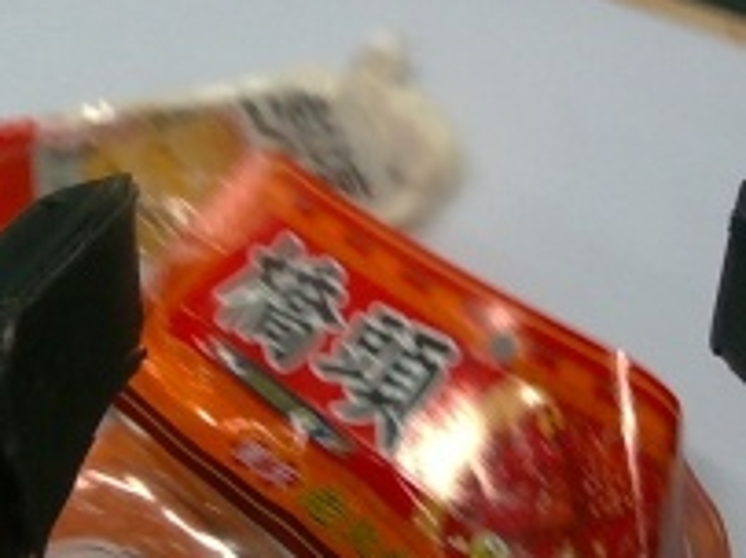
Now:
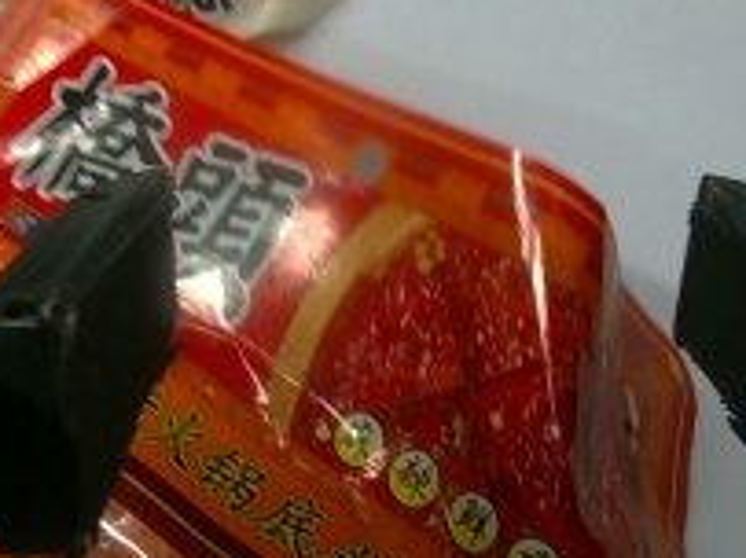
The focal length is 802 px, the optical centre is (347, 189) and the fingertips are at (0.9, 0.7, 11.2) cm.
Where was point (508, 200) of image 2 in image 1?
[614, 390]
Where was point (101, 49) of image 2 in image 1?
[289, 227]
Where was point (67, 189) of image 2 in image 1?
[261, 333]
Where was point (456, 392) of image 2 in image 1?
[569, 527]
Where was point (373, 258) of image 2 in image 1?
[505, 420]
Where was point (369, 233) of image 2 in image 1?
[502, 400]
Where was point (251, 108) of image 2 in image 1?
[409, 289]
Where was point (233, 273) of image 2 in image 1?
[393, 417]
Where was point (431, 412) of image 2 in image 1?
[549, 541]
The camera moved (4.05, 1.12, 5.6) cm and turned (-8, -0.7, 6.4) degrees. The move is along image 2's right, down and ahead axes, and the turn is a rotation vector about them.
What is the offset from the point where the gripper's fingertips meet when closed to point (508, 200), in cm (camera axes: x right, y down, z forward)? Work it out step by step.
Match in image 1: (614, 390)
Lens distortion: small
Without the rotation = (614, 390) rotated by (8, 0.7, -6.4) degrees = (633, 244)
Parallax in x = 633 - 508 = 125 px
Pixels from centre = 633 - 347 = 286 px
Depth = (focal length × move right - pixels from centre × move ahead) / parallax = (802 × 4.05 - 286 × 5.6) / 125 = (3248.1 - 1601.6) / 125 = 1646.5 / 125 = 13.2 cm
Right of the camera = (x - centre x) × depth / focal length = (508 - 347) × 13.2 / 802 = 2.6 cm
Down from the camera = (y - centre y) × depth / focal length = (200 - 189) × 13.2 / 802 = 0.2 cm
From the fingertips = (right, down, depth) - fingertips = (2.6, 0.2, 13.2) - (0.9, 0.7, 11.2) = (1.7, -0.5, 2.0) cm
If I closed now, would that point be between the fingertips? no
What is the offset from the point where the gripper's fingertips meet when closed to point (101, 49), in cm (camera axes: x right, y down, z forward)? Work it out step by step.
Match in image 1: (289, 227)
Lens distortion: small
Without the rotation = (289, 227) rotated by (8, 0.7, -6.4) degrees = (297, 121)
Parallax in x = 297 - 101 = 196 px
Pixels from centre = 297 - 347 = -50 px
Depth = (focal length × move right - pixels from centre × move ahead) / parallax = (802 × 4.05 - (-50) × 5.6) / 196 = (3248.1 - (-280)) / 196 = 3528.1 / 196 = 18.0 cm
Right of the camera = (x - centre x) × depth / focal length = (101 - 347) × 18.0 / 802 = -5.5 cm
Down from the camera = (y - centre y) × depth / focal length = (49 - 189) × 18.0 / 802 = -3.1 cm
From the fingertips = (right, down, depth) - fingertips = (-5.5, -3.1, 18.0) - (0.9, 0.7, 11.2) = (-6.4, -3.8, 6.8) cm
If I closed now, would that point be between the fingertips? no
